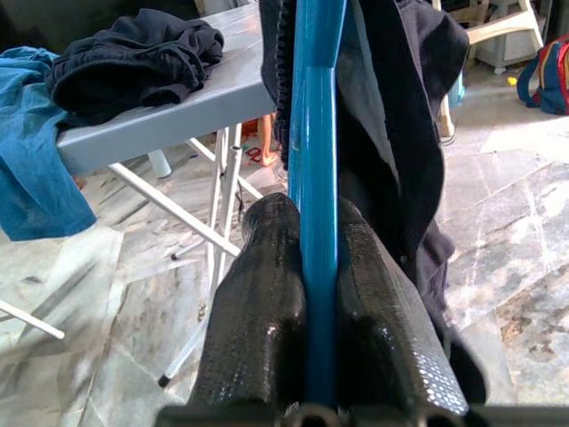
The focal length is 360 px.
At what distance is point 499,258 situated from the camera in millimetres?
1032

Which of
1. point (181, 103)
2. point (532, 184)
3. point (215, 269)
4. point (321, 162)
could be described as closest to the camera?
point (321, 162)

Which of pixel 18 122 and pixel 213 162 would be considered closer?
pixel 18 122

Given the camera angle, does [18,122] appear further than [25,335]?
No

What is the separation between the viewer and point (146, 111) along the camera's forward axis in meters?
0.43

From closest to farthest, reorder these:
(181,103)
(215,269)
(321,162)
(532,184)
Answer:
1. (321,162)
2. (181,103)
3. (215,269)
4. (532,184)

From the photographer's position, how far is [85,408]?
98.6cm

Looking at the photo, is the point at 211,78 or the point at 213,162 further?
the point at 213,162

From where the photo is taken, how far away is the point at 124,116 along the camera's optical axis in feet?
1.44

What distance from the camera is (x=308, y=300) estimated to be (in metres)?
0.06

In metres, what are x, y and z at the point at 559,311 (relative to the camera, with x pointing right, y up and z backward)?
(0.676, -0.251, -0.881)

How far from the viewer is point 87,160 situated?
1.447ft

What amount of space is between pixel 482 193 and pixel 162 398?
1195 mm

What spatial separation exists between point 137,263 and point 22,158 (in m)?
1.09

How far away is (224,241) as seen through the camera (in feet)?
2.67

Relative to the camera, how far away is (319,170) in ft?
0.23

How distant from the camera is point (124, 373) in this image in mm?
1044

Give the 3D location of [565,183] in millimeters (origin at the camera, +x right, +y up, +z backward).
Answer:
(938, 86, -1194)

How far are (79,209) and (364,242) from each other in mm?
459

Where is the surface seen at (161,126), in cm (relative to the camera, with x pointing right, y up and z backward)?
(-14.8, 10.0, -43.4)

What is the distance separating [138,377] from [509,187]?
1.34 meters

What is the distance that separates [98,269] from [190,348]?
0.70 m

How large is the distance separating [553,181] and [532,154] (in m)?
0.18
